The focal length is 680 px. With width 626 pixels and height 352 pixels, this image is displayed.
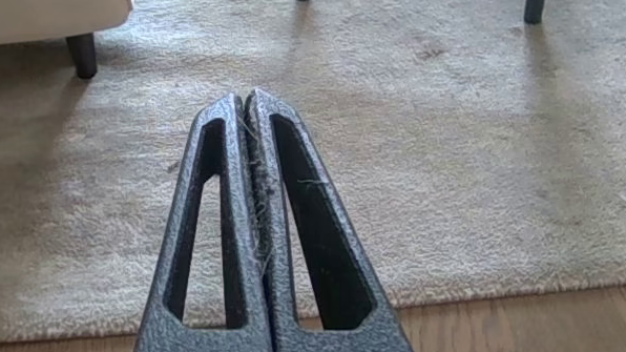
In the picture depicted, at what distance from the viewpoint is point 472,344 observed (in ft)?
2.69

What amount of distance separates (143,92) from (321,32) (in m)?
0.32

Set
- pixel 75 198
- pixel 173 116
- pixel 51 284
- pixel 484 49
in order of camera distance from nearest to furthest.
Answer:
pixel 51 284 → pixel 75 198 → pixel 173 116 → pixel 484 49

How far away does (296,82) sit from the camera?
3.461 ft

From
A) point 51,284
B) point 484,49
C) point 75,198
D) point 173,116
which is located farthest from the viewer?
point 484,49

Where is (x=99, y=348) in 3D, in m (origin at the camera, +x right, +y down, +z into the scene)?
(-0.257, 0.208, 0.785)

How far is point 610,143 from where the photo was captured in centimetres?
101.2

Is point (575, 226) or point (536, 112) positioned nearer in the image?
point (575, 226)

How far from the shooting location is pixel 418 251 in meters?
0.88

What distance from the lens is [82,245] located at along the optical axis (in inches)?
33.73

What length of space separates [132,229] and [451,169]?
43.9 centimetres

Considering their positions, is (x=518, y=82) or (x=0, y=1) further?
(x=518, y=82)

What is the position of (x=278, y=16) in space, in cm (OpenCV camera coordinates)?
(-6.2, -27.2, 115.0)

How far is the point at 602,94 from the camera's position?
42.01 inches

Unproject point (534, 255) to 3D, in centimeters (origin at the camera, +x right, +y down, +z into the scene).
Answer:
(26.3, 9.7, 89.2)

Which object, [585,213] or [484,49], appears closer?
[585,213]

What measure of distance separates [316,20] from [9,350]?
27.80 inches

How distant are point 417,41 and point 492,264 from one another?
0.41 meters

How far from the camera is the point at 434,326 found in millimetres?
829

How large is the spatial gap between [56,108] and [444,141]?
582 mm

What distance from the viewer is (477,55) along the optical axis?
43.59 inches

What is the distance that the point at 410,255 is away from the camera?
2.883 ft

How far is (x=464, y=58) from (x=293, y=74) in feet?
0.88
